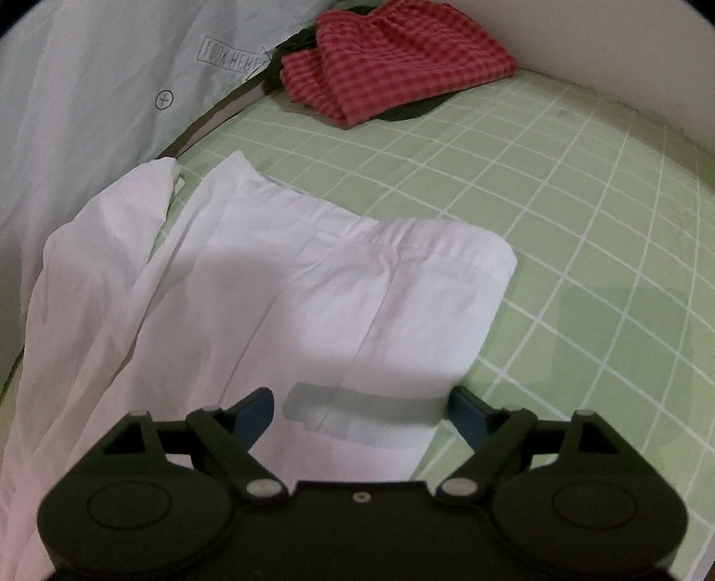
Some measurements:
sensor-to-red checked cloth near (393, 63) distance - 0.289 meters
the spot at (131, 338) depth (from camera) - 0.251 meters
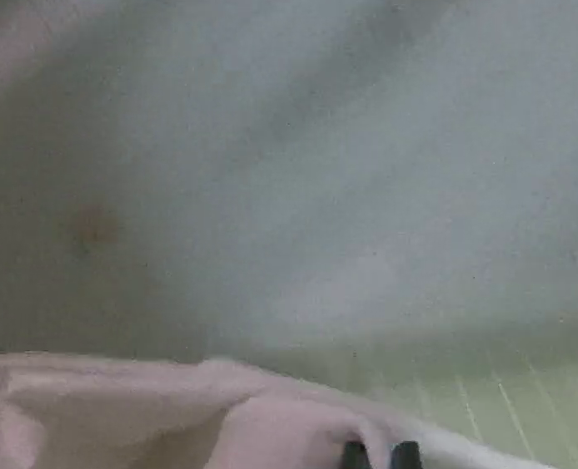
sensor-to-spot at (325, 37) distance - 0.448 meters
the spot at (355, 318) depth (from camera) - 0.539 meters
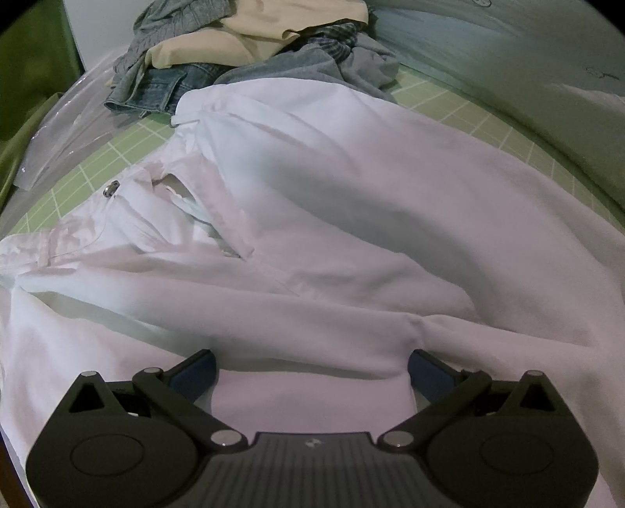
sensor-to-spot at (134, 108) distance - 0.291 meters
the spot at (185, 319) depth (from camera) - 0.125 meters
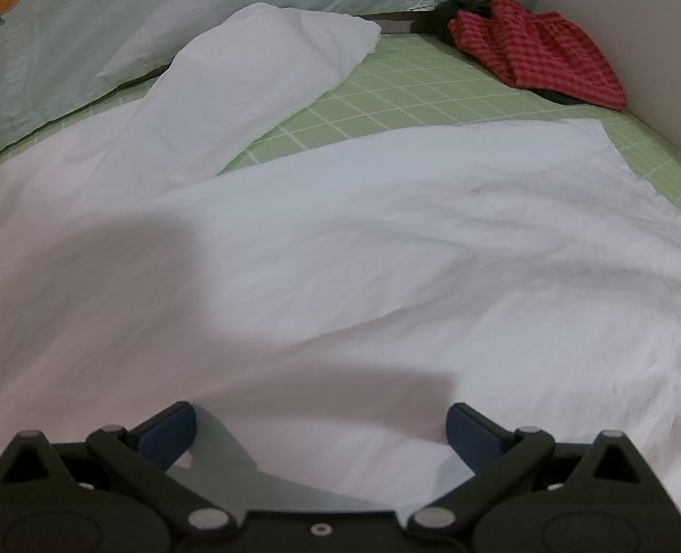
sensor-to-spot at (474, 206) distance - 0.236 meters
the green sheet near (446, 93) depth (from camera) - 0.425 meters
